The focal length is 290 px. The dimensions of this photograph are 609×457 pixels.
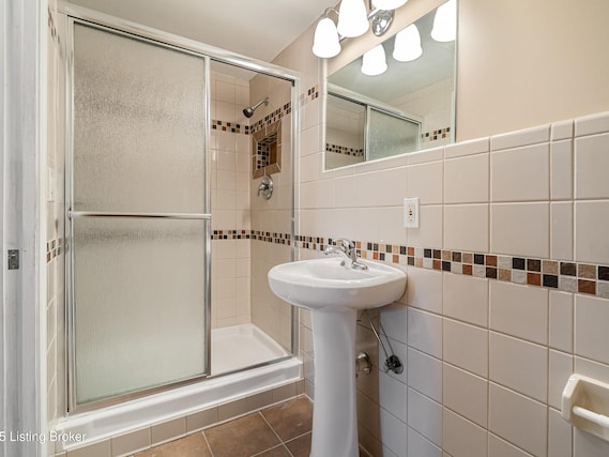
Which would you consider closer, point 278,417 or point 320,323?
point 320,323

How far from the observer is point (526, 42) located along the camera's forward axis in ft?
2.68

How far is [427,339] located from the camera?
41.5 inches

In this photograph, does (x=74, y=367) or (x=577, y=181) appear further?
(x=74, y=367)

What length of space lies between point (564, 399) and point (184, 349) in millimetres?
1524

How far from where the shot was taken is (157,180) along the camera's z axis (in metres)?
1.43

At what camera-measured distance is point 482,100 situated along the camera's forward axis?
0.92 metres

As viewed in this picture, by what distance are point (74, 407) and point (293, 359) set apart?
3.56 feet

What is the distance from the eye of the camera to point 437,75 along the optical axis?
107 cm

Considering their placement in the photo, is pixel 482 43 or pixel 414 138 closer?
pixel 482 43

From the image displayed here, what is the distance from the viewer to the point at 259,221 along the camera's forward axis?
244 centimetres

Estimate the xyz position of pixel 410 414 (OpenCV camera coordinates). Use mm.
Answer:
(411, 720, 1122)

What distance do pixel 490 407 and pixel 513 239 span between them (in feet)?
1.68

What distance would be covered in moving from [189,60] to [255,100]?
1.01 m

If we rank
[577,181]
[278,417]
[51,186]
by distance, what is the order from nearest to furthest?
[577,181], [51,186], [278,417]

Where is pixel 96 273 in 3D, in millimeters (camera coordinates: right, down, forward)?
(-924, 200, 1317)

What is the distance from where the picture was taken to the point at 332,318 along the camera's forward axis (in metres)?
1.11

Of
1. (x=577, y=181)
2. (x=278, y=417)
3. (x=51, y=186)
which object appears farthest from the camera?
(x=278, y=417)

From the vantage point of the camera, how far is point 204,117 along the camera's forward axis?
5.03 ft

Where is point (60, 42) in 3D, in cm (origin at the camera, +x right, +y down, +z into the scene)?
(-101, -77, 123)

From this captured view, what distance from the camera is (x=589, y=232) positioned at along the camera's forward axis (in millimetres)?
686

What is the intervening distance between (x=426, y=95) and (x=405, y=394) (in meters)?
1.17

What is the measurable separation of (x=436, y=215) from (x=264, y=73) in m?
1.37
